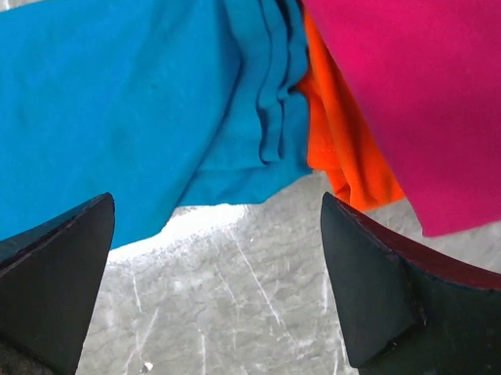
To make the centring error on the teal shirt at (85, 101) worse, should the camera be rotated right or left? Answer: Right
Is it false that the magenta shirt at (415, 53) sits left of the photo's centre? Answer: Yes
If I flick the magenta shirt at (415, 53) sideways toward whichever left-or-right border of the image is closest, does it go right or left? Answer: Right
